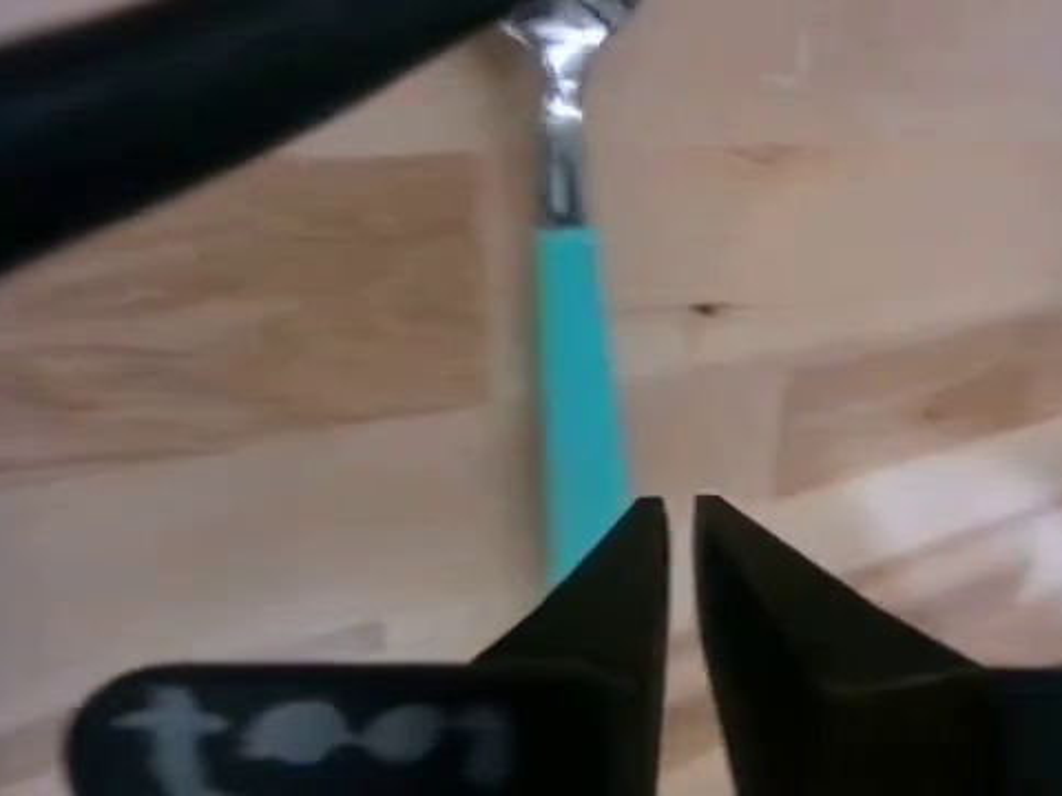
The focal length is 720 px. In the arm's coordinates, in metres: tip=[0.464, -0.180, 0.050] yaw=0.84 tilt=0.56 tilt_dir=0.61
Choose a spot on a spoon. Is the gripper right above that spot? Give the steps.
Spoon: at (569, 379)
Going straight down, the gripper lands at: (554, 413)
Gap right in the image ≈ 0.003 m
Gap up in the image ≈ 0.007 m
Image right, in the arm's axes = (cos(yaw), sin(yaw)) = (cos(0.84), sin(0.84)) = (0.667, 0.745)
Image up, in the arm's axes = (-sin(yaw), cos(yaw)) = (-0.745, 0.667)
Move = gap right * image right + gap up * image up = 0.003 * (0.667, 0.745) + 0.007 * (-0.745, 0.667) = (-0.003, 0.007) m
New position = tip + move = (0.464, -0.180) + (-0.003, 0.007) = (0.461, -0.173) m
Length of the move = sqrt((-0.003)^2 + 0.007^2) = 0.008 m
Lined up (within 0.02 m)? 0.008 < 0.02, so yes
